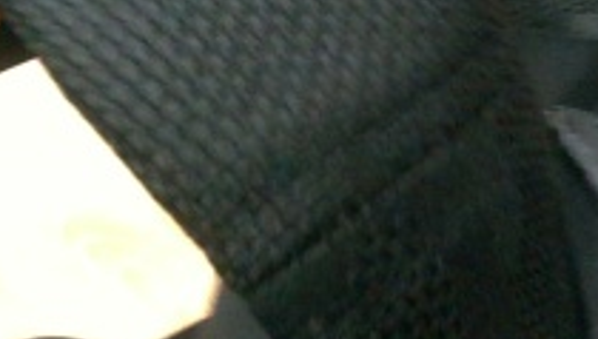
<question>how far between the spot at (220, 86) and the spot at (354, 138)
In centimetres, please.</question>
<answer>1.6 cm</answer>
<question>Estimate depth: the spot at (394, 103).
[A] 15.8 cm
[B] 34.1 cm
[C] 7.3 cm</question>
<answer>C</answer>
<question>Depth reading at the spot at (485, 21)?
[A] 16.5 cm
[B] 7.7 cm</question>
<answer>B</answer>
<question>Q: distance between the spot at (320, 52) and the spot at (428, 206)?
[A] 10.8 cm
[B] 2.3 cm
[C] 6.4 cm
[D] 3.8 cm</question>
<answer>B</answer>
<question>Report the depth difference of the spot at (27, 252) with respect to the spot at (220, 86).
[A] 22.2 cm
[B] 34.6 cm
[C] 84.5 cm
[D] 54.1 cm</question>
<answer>B</answer>
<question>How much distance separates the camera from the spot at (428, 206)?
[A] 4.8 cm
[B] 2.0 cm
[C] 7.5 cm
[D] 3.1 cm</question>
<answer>C</answer>
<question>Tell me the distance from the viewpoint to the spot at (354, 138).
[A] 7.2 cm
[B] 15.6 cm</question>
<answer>A</answer>
